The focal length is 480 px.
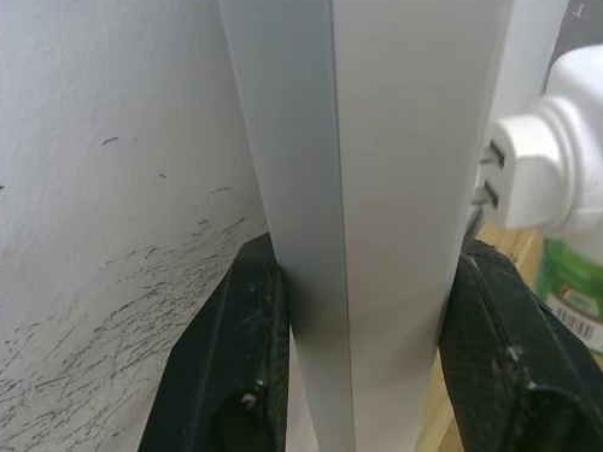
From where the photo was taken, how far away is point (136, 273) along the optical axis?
100 mm

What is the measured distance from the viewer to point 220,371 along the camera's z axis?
0.203ft

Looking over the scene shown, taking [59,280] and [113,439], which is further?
[113,439]

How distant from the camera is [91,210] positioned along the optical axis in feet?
0.278

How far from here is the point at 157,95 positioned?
3.28 inches

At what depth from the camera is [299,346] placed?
0.091 metres

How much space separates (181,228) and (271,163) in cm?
4.7

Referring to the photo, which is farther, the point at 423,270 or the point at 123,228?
the point at 123,228

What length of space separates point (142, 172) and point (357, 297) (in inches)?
1.81

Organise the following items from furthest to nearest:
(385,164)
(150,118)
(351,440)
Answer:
(351,440) > (150,118) > (385,164)

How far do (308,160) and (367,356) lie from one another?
42 millimetres

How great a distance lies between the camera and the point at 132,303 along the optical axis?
103 mm

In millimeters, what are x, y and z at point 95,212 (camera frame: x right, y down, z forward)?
(-36, -2, 86)

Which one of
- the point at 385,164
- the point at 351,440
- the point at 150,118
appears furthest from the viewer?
the point at 351,440

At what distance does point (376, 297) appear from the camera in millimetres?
73

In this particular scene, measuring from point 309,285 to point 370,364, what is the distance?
0.023 metres

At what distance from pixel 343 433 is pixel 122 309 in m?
0.056

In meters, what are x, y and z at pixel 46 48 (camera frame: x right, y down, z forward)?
(-0.036, -0.025, 0.068)

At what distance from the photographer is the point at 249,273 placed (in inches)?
2.97

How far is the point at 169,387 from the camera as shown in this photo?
0.062 meters

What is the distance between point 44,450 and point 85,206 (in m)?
0.056

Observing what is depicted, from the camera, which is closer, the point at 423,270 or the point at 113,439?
the point at 423,270

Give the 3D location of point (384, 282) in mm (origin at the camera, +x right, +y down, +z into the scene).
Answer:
(12, 8, 71)
